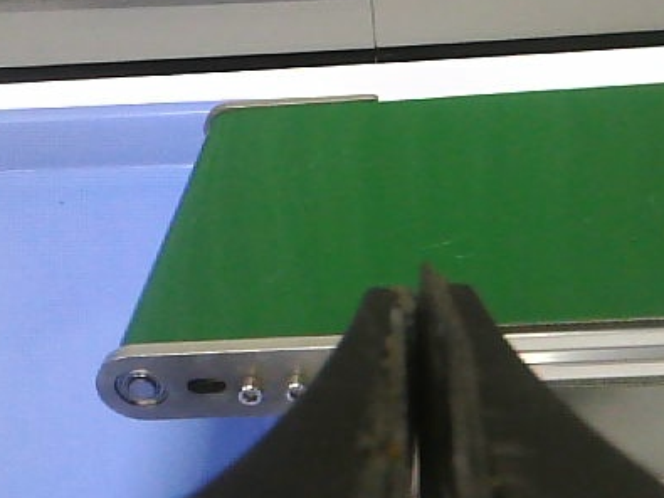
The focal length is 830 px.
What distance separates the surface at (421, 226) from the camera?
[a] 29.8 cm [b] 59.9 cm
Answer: a
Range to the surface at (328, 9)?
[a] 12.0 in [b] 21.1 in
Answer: b
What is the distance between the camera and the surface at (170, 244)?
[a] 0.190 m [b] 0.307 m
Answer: b
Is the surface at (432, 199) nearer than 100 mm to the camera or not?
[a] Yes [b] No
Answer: b
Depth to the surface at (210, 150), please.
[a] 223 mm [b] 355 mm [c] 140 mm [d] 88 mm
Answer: b
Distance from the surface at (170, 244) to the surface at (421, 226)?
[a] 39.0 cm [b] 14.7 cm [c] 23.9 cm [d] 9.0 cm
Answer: d
